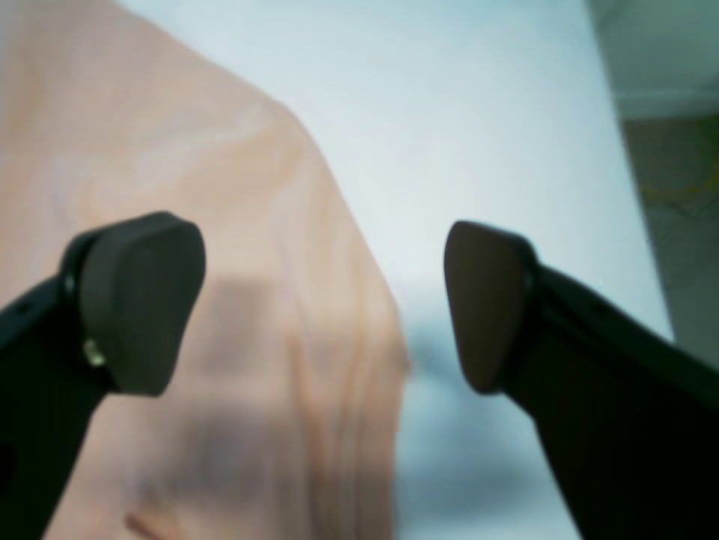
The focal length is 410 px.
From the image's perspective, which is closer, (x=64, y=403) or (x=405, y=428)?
(x=64, y=403)

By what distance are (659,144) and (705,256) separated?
366 millimetres

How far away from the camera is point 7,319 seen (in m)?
0.06

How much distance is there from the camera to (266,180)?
0.24 m

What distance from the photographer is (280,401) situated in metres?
0.21

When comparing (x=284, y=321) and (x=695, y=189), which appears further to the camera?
(x=695, y=189)

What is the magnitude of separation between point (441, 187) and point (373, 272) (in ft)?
0.23

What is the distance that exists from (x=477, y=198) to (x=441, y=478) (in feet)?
0.51

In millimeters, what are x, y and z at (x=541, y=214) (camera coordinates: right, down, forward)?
(105, -33, 253)

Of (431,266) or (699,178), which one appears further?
(699,178)

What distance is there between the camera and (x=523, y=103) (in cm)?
27.3

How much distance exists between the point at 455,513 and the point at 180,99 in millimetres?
288

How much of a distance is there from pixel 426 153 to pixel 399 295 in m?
0.09

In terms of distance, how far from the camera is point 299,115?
259mm

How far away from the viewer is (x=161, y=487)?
19.2cm

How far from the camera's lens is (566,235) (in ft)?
0.82

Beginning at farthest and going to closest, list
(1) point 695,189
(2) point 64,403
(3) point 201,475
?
(1) point 695,189
(3) point 201,475
(2) point 64,403

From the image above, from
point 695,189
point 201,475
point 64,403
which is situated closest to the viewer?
point 64,403

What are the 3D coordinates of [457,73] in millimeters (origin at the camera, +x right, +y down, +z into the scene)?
(63, -128, 276)

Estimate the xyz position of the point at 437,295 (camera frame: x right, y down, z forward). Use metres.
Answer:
(0.042, 0.014, 0.235)

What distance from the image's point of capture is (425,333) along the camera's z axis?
0.23 m

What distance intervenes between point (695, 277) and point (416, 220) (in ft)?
4.49

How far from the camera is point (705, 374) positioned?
0.185ft
